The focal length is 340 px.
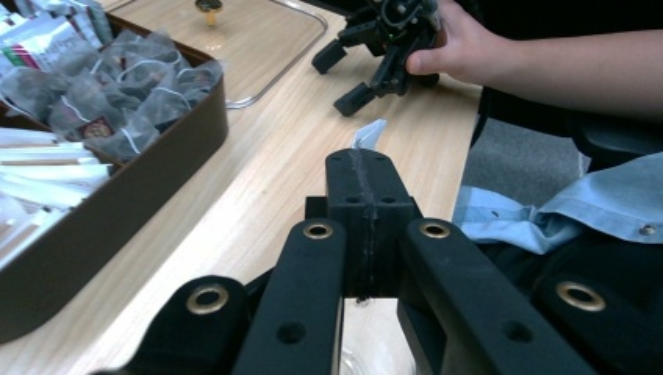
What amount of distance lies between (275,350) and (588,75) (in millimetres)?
429

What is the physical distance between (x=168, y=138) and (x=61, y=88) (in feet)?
0.292

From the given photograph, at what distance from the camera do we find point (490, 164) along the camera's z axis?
1279 millimetres

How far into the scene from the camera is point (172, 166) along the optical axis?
260mm

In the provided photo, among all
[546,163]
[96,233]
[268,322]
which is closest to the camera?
[268,322]

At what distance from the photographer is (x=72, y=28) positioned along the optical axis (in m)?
0.286

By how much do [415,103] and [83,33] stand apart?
33.9 cm

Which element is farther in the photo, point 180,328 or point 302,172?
point 302,172

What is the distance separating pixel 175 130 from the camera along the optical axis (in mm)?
243

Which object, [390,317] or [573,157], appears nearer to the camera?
[390,317]

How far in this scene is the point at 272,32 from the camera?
1.498 ft

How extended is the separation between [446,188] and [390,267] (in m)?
0.258

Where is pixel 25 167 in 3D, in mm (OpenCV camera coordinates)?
(-194, -12, 214)

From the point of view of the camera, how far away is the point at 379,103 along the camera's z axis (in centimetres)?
39.5

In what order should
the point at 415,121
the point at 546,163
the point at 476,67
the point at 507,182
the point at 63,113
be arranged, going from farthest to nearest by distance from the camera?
the point at 546,163 > the point at 507,182 > the point at 415,121 > the point at 476,67 > the point at 63,113

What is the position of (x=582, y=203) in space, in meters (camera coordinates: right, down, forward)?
(0.249, 0.017, 0.331)

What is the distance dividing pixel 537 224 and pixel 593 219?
0.053 meters

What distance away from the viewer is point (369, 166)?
123 mm

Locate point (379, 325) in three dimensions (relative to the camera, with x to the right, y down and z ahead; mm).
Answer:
(35, 98, 237)

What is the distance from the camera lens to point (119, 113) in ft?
0.806

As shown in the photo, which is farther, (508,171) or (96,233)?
(508,171)

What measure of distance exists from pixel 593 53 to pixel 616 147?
10.1 centimetres

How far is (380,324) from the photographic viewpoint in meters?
0.237
